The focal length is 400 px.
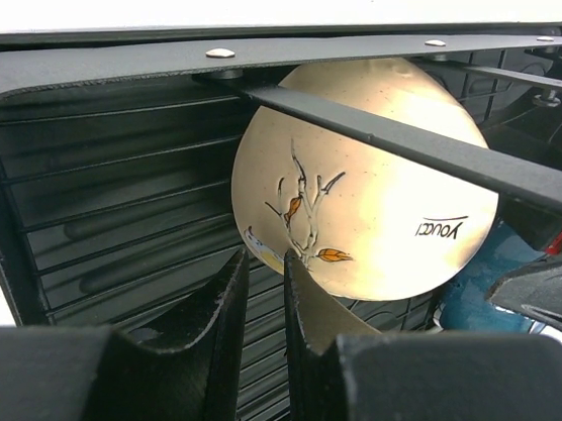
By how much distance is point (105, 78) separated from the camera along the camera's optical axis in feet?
0.33

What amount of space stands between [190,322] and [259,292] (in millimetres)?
180

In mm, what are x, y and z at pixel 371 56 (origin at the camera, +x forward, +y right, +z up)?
(137, 32, 54)

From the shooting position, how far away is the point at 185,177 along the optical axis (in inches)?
7.46

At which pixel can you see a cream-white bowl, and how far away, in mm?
(379, 205), 141 mm

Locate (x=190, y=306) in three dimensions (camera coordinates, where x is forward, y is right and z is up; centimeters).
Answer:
(9.0, -2.1, -2.2)

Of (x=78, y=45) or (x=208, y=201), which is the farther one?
(x=208, y=201)

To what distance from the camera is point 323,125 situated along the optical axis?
4.27 inches

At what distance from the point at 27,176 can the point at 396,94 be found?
0.465 ft

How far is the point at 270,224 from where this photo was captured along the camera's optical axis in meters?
0.16

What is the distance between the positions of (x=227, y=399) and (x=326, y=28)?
0.17 m

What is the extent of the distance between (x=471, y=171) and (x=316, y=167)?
66mm

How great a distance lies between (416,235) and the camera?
5.75 inches

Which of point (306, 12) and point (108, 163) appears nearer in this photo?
point (108, 163)

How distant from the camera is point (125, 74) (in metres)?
0.10

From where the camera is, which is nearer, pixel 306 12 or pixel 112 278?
pixel 112 278

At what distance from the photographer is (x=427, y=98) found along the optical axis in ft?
0.47

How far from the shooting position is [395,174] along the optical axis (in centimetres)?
13.9
